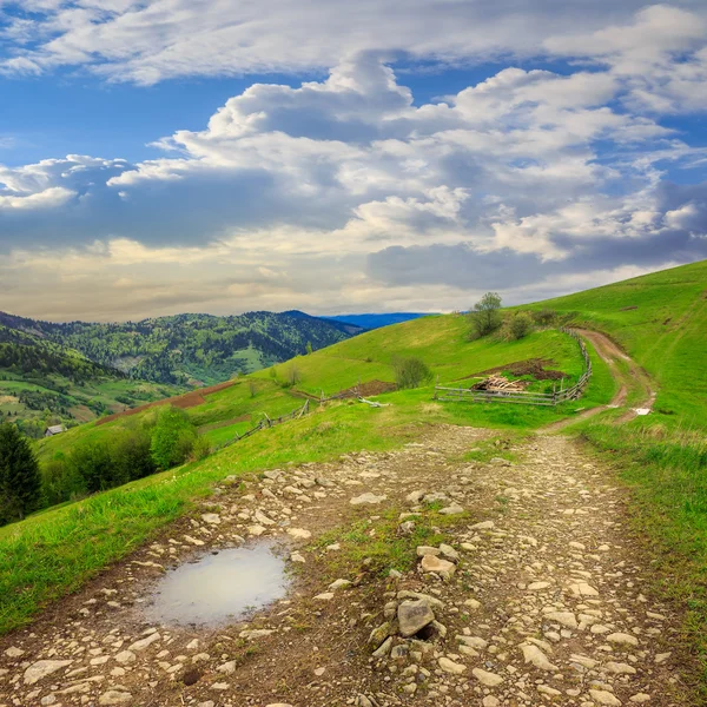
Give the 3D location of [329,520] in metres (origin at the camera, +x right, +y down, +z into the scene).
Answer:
(-0.62, 4.29, 10.93)

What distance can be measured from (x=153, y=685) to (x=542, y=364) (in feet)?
181

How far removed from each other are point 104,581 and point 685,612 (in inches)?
375

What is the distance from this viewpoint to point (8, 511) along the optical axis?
75062 mm

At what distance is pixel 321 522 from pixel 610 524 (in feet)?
22.7

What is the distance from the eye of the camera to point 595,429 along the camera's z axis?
22.7 meters

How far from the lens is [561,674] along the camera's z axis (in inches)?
210

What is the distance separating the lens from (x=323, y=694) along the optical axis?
5.11 m

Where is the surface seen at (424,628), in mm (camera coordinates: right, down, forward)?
(1025, 3957, 6105)

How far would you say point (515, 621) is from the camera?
254 inches

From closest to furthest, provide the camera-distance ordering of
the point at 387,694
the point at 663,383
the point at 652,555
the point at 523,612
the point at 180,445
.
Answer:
the point at 387,694 < the point at 523,612 < the point at 652,555 < the point at 663,383 < the point at 180,445

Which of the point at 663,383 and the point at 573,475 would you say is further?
the point at 663,383

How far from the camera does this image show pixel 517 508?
1123 cm

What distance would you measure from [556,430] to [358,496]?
19048mm

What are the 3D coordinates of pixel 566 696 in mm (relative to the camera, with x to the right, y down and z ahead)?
(2481, 4007, 4953)

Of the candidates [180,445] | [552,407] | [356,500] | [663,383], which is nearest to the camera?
[356,500]

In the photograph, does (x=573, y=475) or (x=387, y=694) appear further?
(x=573, y=475)

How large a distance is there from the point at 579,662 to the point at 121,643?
635cm

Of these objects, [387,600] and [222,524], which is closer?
[387,600]

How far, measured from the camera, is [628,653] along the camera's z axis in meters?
5.67

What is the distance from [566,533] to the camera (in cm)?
970

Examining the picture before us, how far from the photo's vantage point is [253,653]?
5.93 meters

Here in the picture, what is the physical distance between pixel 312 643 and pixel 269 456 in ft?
39.2
